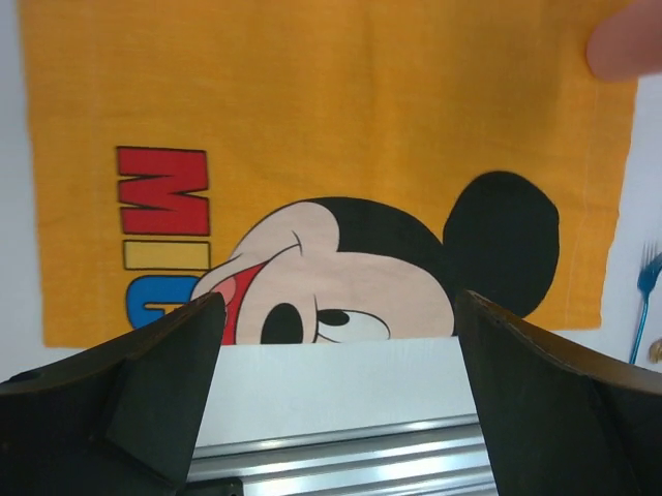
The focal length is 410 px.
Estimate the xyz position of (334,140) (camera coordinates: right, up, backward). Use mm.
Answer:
(-2, 98, -366)

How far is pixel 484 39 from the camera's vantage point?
37.6cm

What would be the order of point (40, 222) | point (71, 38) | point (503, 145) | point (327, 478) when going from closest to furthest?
point (71, 38) → point (40, 222) → point (503, 145) → point (327, 478)

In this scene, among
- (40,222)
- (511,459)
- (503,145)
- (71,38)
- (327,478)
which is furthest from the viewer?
(327,478)

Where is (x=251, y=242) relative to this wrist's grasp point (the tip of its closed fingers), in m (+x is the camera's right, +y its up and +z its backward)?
(-0.078, 0.025, -0.221)

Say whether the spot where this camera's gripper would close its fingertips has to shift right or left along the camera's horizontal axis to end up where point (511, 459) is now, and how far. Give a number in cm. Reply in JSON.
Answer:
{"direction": "right", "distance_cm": 4.4}

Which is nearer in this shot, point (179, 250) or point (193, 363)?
point (193, 363)

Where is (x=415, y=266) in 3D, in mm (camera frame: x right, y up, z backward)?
(79, -17, -404)

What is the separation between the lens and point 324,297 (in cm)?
39.0

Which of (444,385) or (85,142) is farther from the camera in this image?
(444,385)

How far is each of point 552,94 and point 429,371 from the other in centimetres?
31.0

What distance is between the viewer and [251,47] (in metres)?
0.34

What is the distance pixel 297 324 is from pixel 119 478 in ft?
1.02

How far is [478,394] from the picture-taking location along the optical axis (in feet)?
0.41

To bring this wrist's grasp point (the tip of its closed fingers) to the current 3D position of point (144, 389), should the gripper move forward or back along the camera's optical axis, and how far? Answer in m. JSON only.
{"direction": "back", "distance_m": 0.059}

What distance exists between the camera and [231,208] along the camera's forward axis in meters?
0.36

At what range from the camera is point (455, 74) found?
376mm

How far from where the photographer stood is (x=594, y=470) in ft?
0.23

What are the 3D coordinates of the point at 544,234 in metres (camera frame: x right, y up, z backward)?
(0.220, 0.015, -0.425)

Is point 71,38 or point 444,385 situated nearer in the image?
point 71,38

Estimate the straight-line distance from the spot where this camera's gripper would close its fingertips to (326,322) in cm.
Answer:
25.2

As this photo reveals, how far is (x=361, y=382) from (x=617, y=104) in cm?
39.1

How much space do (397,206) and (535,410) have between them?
0.31 m

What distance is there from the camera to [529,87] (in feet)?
1.29

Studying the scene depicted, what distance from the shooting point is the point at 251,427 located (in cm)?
40.6

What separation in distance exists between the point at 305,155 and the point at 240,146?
0.189 ft

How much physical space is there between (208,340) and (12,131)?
0.31 meters
